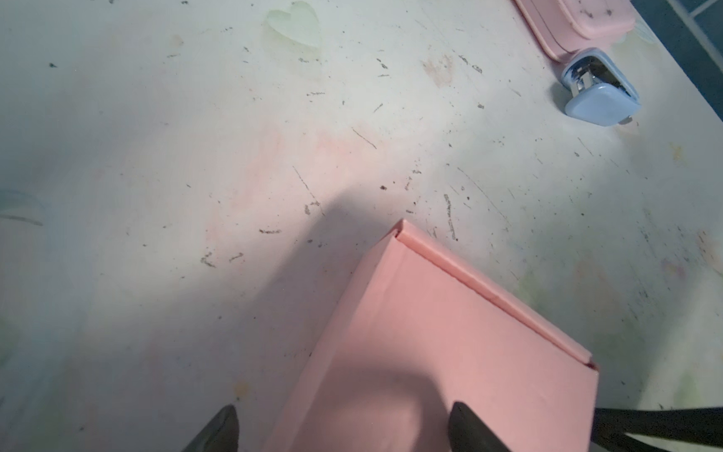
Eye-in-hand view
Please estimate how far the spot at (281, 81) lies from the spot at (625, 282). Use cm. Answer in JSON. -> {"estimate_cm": 27.0}
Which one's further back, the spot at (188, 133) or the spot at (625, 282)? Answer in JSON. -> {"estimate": "spot at (625, 282)"}
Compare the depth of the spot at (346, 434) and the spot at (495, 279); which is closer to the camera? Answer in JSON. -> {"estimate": "spot at (346, 434)"}
